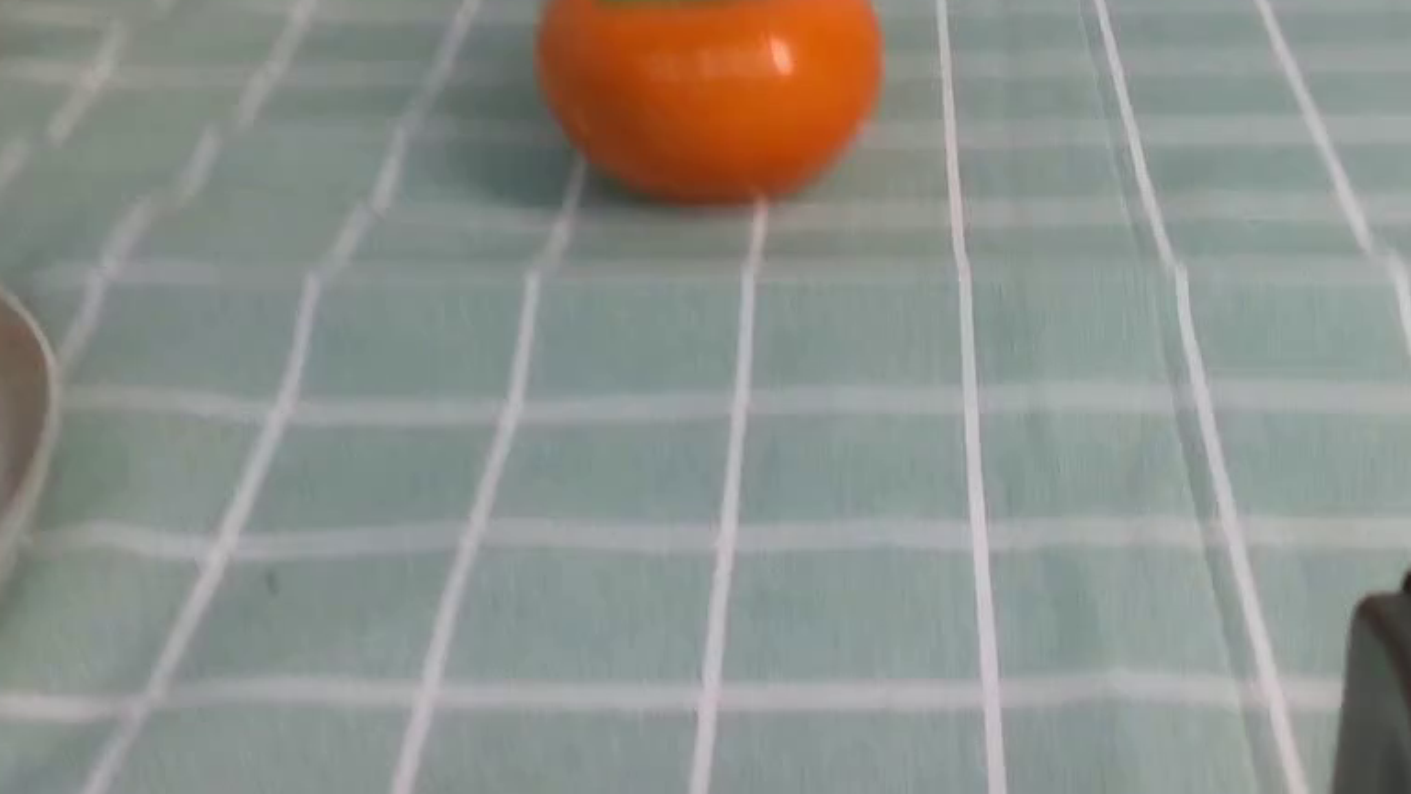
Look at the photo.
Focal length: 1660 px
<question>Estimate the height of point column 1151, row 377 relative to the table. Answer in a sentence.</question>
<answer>Relative to the table, the height of point column 1151, row 377 is 0 mm.</answer>
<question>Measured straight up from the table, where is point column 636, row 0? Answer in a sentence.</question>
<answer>Relative to the table, the height of point column 636, row 0 is 50 mm.</answer>
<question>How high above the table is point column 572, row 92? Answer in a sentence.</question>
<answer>Relative to the table, the height of point column 572, row 92 is 31 mm.</answer>
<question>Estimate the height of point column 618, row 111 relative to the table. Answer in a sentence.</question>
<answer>Measured up from the table, point column 618, row 111 is at 32 mm.</answer>
